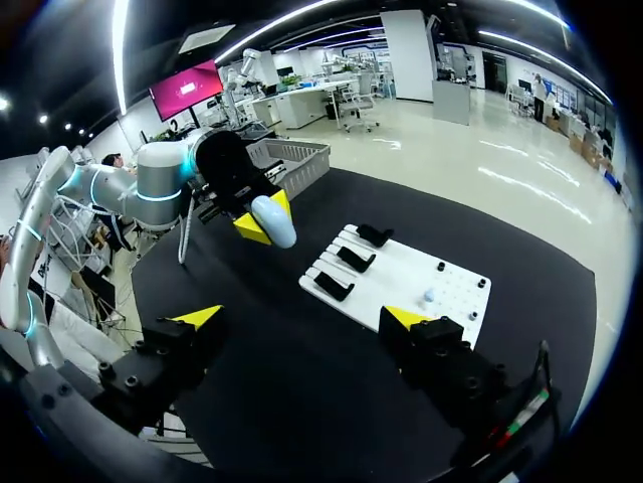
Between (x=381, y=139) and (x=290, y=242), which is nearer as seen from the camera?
(x=290, y=242)

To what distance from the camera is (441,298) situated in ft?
0.863

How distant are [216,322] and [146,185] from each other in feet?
1.112

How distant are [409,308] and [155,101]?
6.559ft

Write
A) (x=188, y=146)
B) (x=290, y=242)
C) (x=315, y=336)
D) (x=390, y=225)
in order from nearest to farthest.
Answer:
(x=290, y=242) → (x=315, y=336) → (x=188, y=146) → (x=390, y=225)

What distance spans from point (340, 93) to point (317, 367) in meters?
3.791

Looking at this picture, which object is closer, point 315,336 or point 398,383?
point 398,383

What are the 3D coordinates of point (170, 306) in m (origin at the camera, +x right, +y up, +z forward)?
(-0.305, -0.156, 0.374)

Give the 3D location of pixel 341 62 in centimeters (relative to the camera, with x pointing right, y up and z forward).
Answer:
(69.1, 378.3, 349.8)

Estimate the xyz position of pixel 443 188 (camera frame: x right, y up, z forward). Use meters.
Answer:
(1.175, 0.408, 1.570)

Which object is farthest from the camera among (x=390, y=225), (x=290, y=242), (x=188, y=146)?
(x=390, y=225)

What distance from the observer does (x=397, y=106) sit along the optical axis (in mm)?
3684

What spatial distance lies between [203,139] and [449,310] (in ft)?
1.328

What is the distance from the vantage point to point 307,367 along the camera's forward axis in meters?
0.251

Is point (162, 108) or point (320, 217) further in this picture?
point (162, 108)

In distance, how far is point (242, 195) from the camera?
0.866ft

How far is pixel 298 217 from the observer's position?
18.87 inches

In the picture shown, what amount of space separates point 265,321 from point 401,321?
276 mm

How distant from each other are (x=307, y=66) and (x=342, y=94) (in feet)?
10.739

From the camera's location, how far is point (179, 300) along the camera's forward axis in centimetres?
38.1

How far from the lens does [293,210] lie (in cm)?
50.3

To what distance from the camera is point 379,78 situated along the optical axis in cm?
404.9

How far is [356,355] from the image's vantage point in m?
0.248
